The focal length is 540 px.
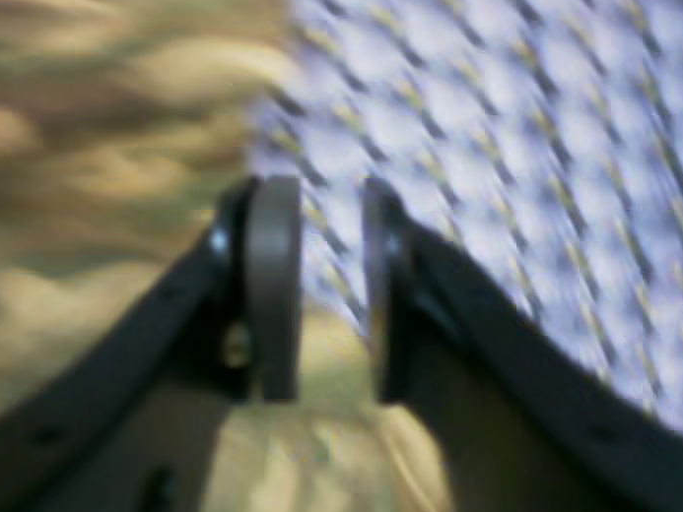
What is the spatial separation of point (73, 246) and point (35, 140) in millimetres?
39

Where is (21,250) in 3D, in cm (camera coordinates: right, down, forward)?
(-11.4, -0.2, 18.8)

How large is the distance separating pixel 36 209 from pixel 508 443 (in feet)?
0.591

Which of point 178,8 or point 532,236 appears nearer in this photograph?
point 178,8

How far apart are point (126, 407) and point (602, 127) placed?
0.234 m

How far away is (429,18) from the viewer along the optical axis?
20.9cm

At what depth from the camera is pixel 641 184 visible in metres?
0.244

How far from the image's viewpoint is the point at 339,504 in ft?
0.762

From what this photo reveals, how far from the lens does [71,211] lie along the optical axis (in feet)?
0.623

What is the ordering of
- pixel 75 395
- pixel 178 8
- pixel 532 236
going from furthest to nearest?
pixel 532 236 → pixel 178 8 → pixel 75 395

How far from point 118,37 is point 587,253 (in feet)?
0.690

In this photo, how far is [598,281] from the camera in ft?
0.813

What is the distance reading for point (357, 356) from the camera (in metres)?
0.226

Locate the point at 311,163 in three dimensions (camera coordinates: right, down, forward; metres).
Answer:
(-0.012, -0.036, 0.208)

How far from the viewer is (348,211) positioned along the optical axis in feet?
0.706

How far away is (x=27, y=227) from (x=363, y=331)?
132mm

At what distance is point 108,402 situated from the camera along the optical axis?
0.060 m

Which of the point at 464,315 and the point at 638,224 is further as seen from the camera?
the point at 638,224

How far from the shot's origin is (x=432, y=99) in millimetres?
215

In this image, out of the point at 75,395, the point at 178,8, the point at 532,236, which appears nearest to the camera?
the point at 75,395

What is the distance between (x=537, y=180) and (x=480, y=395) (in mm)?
181

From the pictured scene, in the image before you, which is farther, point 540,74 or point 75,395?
point 540,74

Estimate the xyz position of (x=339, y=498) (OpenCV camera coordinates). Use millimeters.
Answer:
(-1, 104, 232)
